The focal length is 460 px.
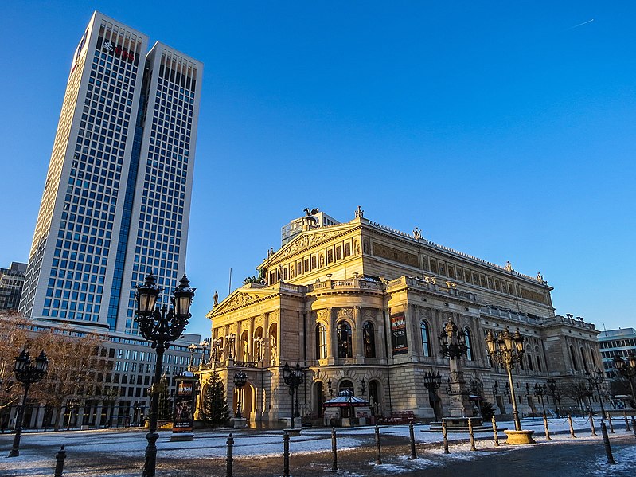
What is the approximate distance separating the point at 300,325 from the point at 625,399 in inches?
1865

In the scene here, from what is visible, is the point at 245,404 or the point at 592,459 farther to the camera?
the point at 245,404

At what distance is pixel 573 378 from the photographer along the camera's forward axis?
68.5 meters

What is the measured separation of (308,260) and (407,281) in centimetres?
1871

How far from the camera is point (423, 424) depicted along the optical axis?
4106cm

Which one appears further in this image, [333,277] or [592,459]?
[333,277]

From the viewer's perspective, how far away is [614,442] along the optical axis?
64.8 feet

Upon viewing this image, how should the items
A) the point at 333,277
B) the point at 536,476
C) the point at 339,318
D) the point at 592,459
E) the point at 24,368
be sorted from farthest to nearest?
the point at 333,277 > the point at 339,318 > the point at 24,368 > the point at 592,459 > the point at 536,476

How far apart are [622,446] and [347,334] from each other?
33.3 meters

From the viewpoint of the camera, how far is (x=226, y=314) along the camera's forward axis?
62281mm

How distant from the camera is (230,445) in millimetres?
12773

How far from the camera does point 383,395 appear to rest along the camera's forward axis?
48219mm

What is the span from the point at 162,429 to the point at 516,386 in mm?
46623

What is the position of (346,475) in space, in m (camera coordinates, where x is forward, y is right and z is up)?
(12.77, 0.80, -6.61)

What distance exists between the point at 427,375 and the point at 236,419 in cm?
1915

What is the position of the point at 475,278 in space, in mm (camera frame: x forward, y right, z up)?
(72125, 24902, -6288)

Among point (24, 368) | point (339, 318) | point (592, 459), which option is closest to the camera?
point (592, 459)

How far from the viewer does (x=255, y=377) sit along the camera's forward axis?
51.1 m

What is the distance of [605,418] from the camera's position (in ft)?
142

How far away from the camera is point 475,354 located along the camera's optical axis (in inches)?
2122

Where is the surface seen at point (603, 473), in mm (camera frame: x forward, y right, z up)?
(11641, 7287, -5988)

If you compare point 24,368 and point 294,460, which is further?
point 24,368

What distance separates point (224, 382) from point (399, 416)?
18705 mm
